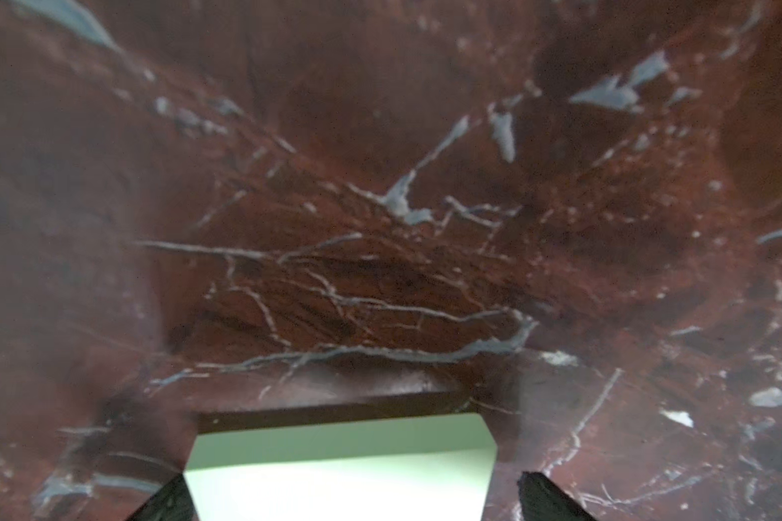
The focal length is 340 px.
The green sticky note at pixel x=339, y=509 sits 0.8 cm from the gripper's fingertips.
